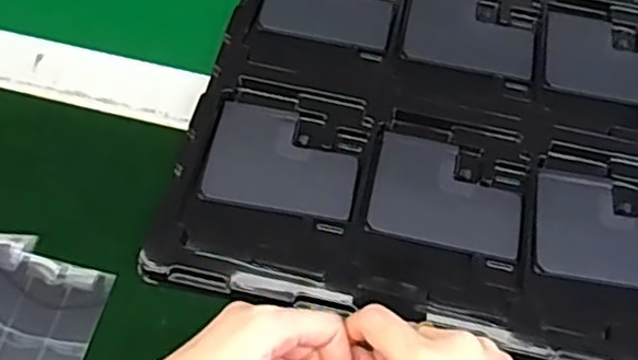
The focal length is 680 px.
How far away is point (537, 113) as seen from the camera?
0.440m

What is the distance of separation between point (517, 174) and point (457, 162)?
1.47 inches

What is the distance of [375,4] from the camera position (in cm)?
48.3

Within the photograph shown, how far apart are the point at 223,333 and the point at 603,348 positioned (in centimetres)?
20.5

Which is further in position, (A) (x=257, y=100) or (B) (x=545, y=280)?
(A) (x=257, y=100)

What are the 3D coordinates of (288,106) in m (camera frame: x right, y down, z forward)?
(-0.019, -0.047, 0.439)

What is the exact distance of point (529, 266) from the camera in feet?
1.294

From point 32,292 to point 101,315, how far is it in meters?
0.040

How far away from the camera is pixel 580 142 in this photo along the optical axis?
0.432 m

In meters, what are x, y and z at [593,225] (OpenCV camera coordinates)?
(0.166, 0.028, 0.409)

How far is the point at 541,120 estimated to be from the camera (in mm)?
436

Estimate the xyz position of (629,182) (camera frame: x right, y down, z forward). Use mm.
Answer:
(195, 1, 420)

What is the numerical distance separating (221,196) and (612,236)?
0.772ft

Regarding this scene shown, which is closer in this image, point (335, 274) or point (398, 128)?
point (335, 274)

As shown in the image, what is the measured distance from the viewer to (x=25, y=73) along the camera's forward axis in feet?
1.491

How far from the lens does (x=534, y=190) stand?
415 millimetres

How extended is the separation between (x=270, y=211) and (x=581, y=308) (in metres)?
0.186

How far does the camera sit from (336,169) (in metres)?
0.421

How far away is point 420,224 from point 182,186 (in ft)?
0.469

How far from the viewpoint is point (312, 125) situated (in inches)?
17.05

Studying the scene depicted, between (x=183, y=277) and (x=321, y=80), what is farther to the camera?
(x=321, y=80)

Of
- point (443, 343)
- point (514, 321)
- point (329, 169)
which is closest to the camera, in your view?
point (443, 343)

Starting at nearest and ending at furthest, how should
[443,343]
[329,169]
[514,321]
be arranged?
1. [443,343]
2. [514,321]
3. [329,169]
